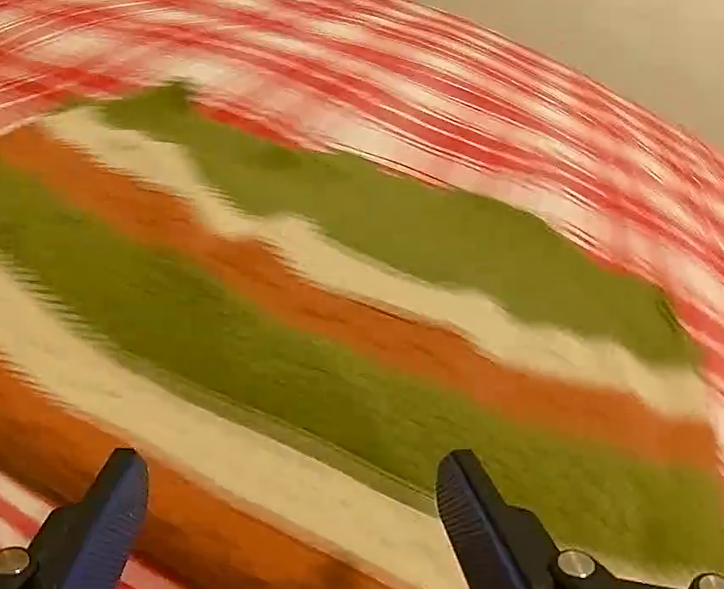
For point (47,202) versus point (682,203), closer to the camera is point (47,202).
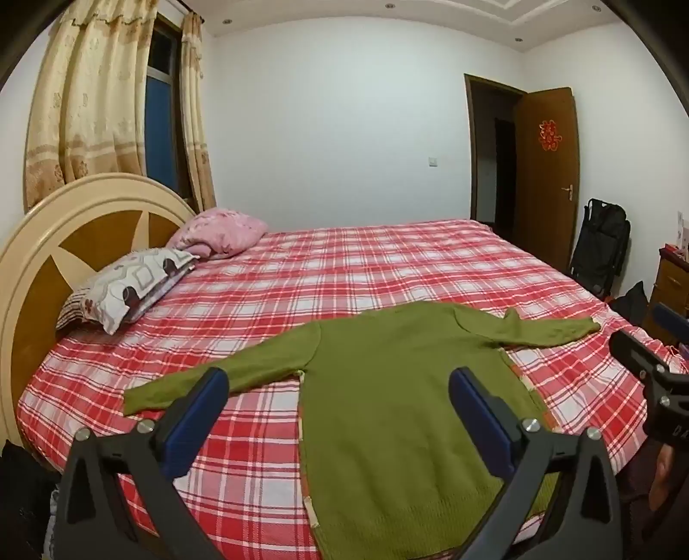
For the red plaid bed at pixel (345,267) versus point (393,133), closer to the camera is the red plaid bed at pixel (345,267).
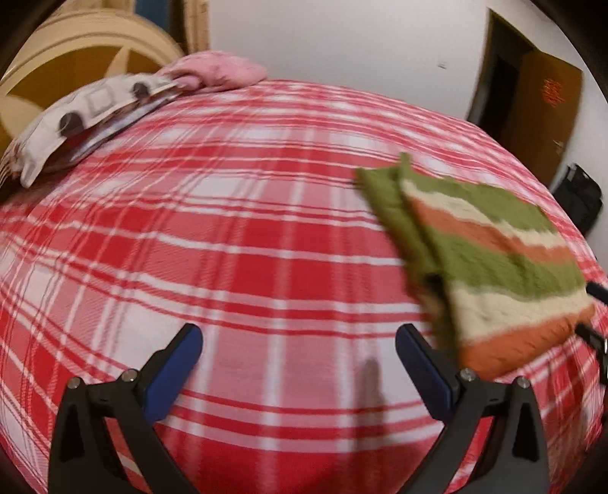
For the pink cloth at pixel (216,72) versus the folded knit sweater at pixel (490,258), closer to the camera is the folded knit sweater.
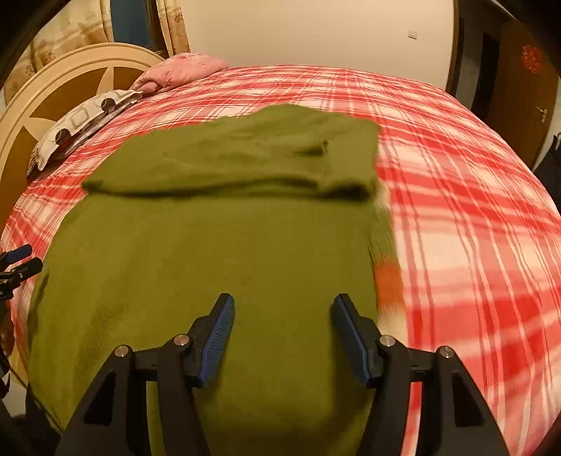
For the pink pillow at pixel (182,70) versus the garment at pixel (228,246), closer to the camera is the garment.
